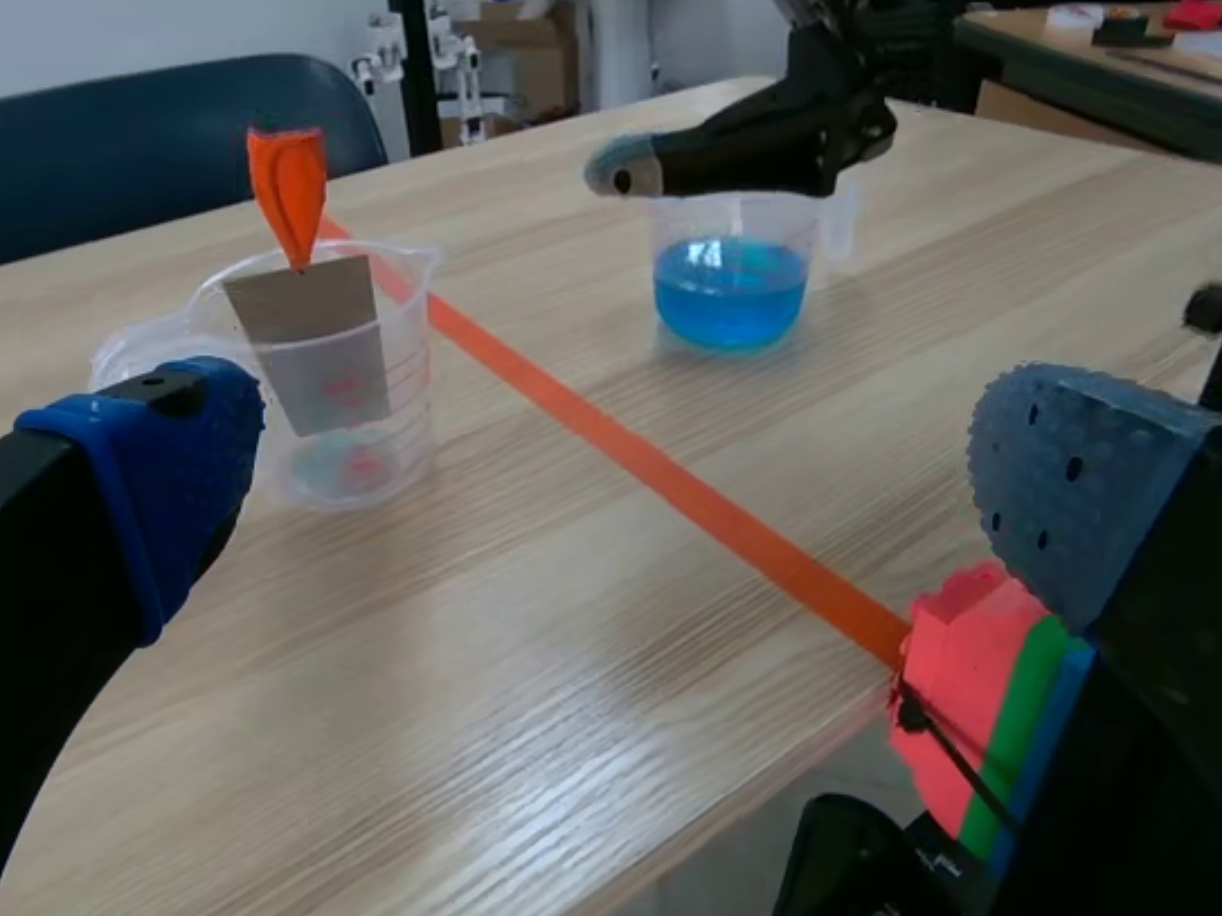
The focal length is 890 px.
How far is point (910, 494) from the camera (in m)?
0.349
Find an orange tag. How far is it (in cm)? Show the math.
Location: (286, 163)
Opposite edges: (256, 201), (322, 198)
Apparent size = sqrt((322 - 256)^2 + (201 - 198)^2) = 66 px
True size: about 1.6 cm
Distance from the camera = focal length * true size / apparent size = 890 * 1.6 / 66 = 21.6 cm
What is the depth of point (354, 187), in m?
0.715
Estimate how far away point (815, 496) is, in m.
0.351
